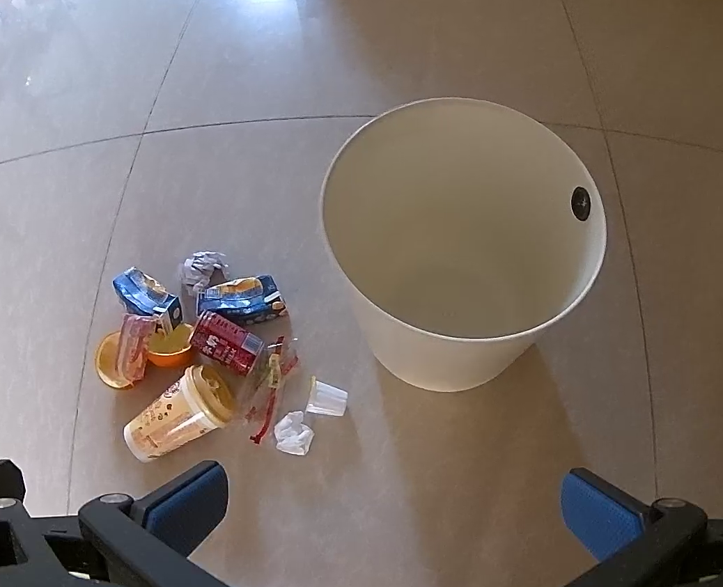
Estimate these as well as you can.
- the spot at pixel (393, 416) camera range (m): 0.623
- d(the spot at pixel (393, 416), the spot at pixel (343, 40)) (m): 0.689
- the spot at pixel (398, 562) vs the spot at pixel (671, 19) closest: spot at pixel (398, 562)
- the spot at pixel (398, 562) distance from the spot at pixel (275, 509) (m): 0.163
